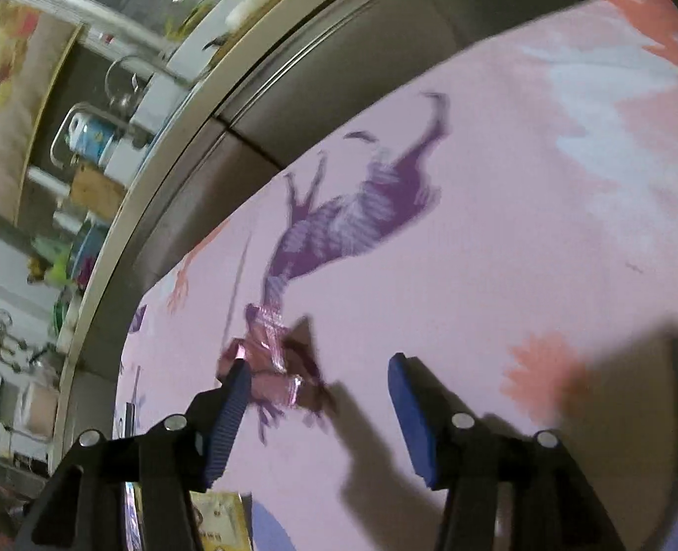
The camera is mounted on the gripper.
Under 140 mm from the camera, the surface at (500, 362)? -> yep
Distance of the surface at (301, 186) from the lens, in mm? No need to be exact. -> 262 mm
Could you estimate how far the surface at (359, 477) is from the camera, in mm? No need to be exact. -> 116 mm
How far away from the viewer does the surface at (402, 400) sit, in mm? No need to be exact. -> 102 mm
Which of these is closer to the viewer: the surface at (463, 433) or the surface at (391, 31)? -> the surface at (463, 433)
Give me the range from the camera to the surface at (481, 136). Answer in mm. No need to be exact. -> 144 mm
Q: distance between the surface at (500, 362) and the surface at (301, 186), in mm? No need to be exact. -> 218 mm
